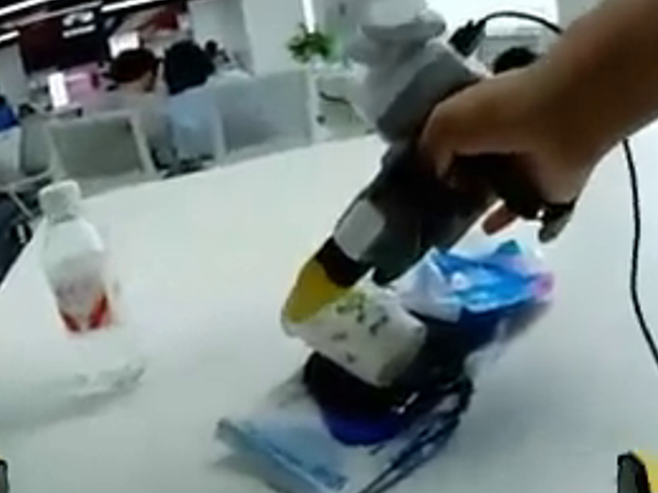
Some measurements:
The point at (312, 137) lies at roughly 2.316 meters from the camera.
In camera coordinates, the point at (117, 175) has a depth of 2.158 meters.
Comparing the point at (206, 102) with the point at (618, 266), the nearer to the camera is the point at (618, 266).
The distance of the point at (137, 385) from the point at (117, 175) is about 1.934 meters.
From the lens, the point at (330, 226) is about 0.719 meters away.
